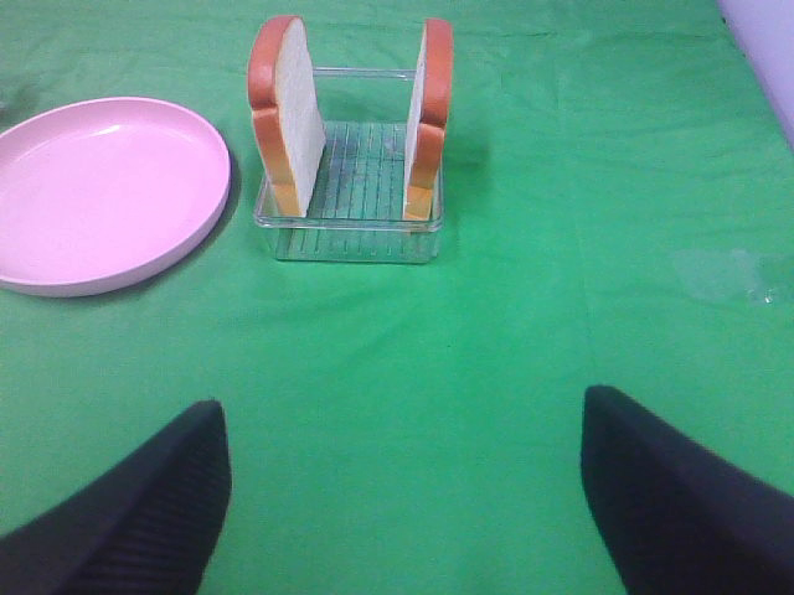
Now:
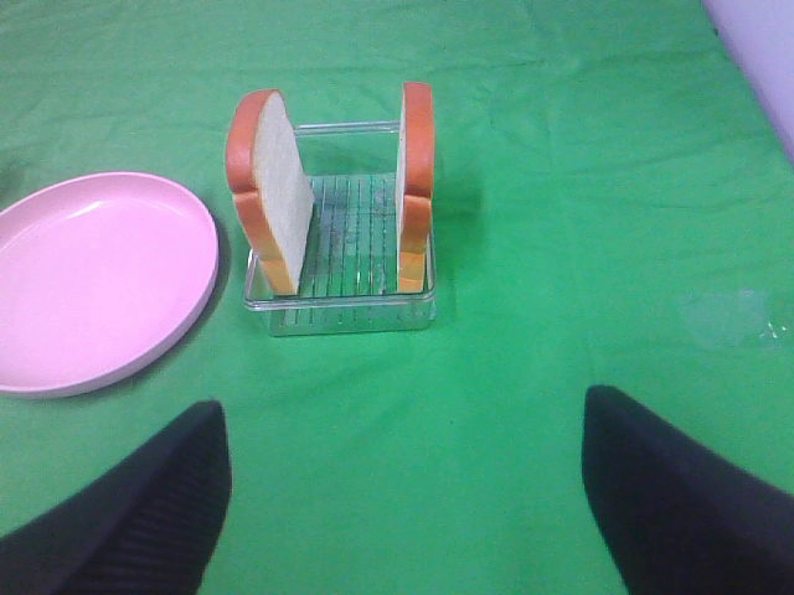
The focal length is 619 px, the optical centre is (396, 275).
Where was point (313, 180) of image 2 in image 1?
[325, 123]
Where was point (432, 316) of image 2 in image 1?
[434, 253]
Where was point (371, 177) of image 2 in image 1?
[382, 126]
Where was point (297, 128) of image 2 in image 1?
[314, 67]
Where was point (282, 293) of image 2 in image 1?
[291, 215]
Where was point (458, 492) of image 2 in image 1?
[450, 409]
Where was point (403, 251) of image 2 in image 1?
[412, 185]
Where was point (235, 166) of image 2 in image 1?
[256, 80]
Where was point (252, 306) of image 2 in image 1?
[262, 222]
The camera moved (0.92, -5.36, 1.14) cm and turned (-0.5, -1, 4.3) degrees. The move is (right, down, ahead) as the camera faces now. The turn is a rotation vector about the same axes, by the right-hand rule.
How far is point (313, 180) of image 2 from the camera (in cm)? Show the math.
Match in image 1: (325, 123)
Lens distortion: small
Without the rotation = (325, 123) rotated by (0.5, 1, -4.3) degrees = (324, 123)
Shift in y = 123 - 180 = -57 px
Pixels from centre = 123 - 275 = -152 px
Depth = (focal length · move down - pixels from centre · move ahead) / shift = (619 · (-5.36) - (-152) · 1.14) / (-57) = (-3317.84 - (-173.28)) / (-57) = -3144.56 / (-57) = 55.2 cm
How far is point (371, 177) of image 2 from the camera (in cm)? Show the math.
Match in image 1: (382, 126)
Lens distortion: small
Without the rotation = (382, 126) rotated by (0.5, 1, -4.3) degrees = (381, 121)
Shift in y = 121 - 177 = -56 px
Pixels from centre = 121 - 275 = -154 px
Depth = (focal length · move down - pixels from centre · move ahead) / shift = (619 · (-5.36) - (-154) · 1.14) / (-56) = (-3317.84 - (-175.56)) / (-56) = -3142.28 / (-56) = 56.1 cm
